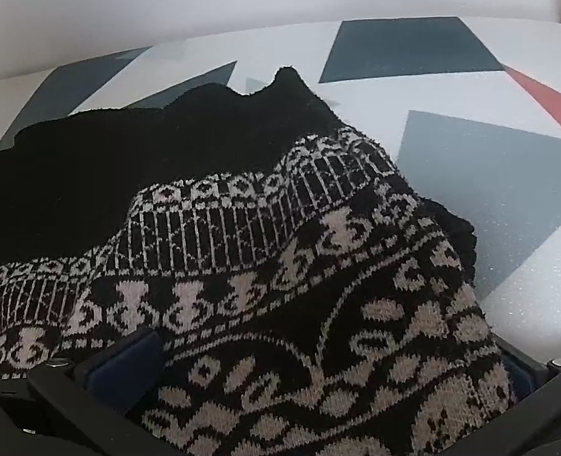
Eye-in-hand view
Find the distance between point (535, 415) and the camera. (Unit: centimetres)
6.5
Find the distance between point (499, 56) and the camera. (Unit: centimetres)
23.8
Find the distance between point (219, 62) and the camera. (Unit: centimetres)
29.7
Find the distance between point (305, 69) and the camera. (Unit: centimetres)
26.9
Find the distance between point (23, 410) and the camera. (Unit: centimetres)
8.1
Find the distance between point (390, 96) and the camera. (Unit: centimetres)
23.5
